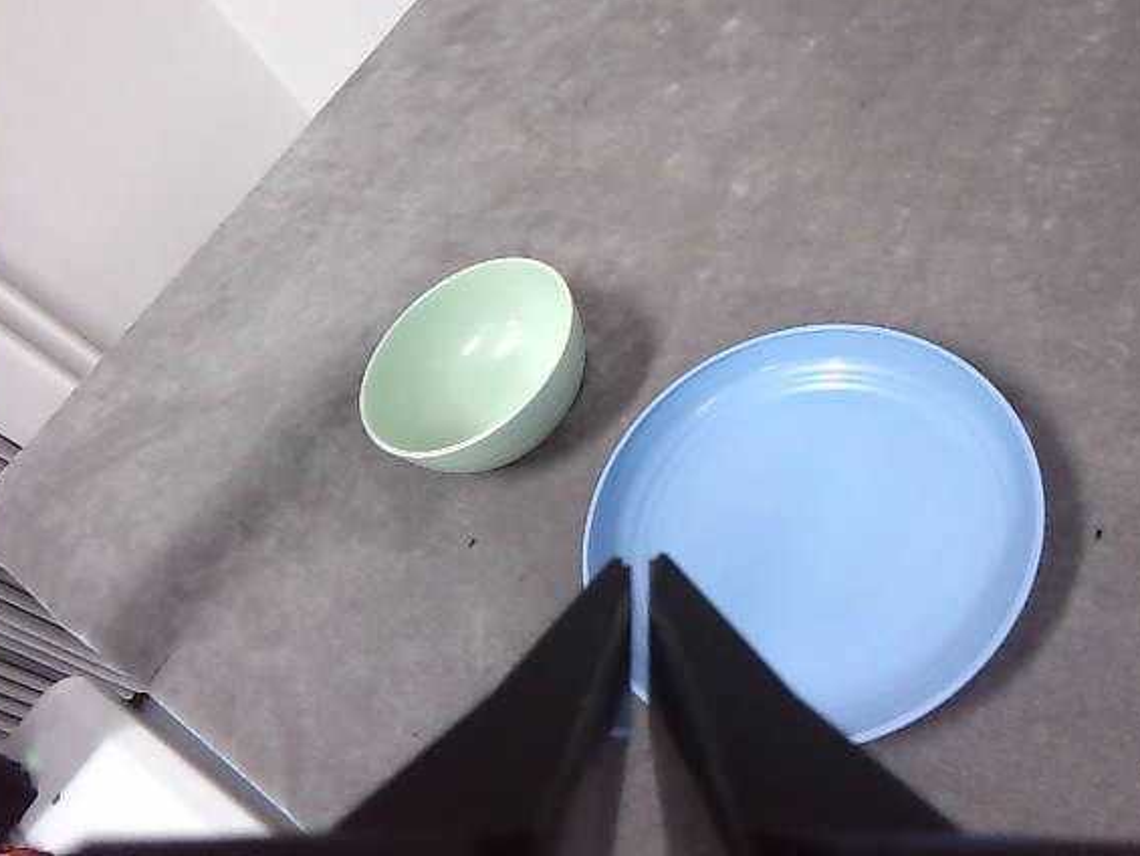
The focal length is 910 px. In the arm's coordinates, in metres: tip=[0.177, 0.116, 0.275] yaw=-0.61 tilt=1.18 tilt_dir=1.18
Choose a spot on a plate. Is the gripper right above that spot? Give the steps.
Plate: at (822, 523)
Spot straight below the gripper: below the image
Offset right in the image ≈ -0.030 m
Offset up in the image ≈ 0.162 m
Image right, in the arm's axes = (cos(yaw), sin(yaw)) = (cos(-0.61), sin(-0.61)) = (0.820, -0.573)
Image up, in the arm's axes = (-sin(yaw), cos(yaw)) = (0.573, 0.820)
Move = offset right × image right + offset up × image up = -0.030 × (0.820, -0.573) + 0.162 × (0.573, 0.820) = (0.068, 0.150) m
Goal = tip + move = (0.177, 0.116) + (0.068, 0.150) = (0.245, 0.266) m
Length of the move = √(0.068² + 0.150²) = 0.165 m
Lined up (within 0.02 m)? 0.165 ≥ 0.02, so no
